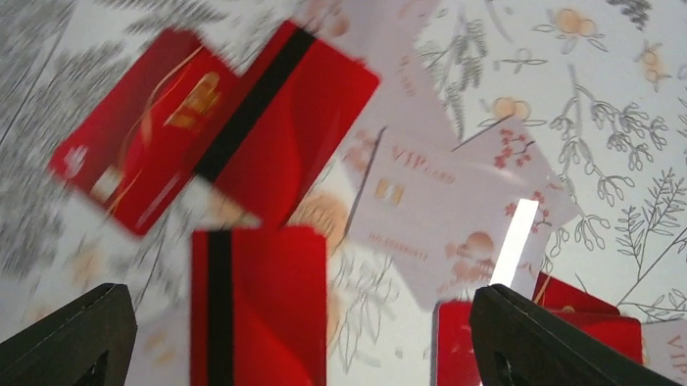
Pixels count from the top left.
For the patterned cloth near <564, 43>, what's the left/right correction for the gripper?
12.7cm to the right
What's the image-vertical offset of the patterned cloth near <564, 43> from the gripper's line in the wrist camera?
3.4cm up
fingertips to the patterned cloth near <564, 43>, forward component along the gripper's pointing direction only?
13.9cm
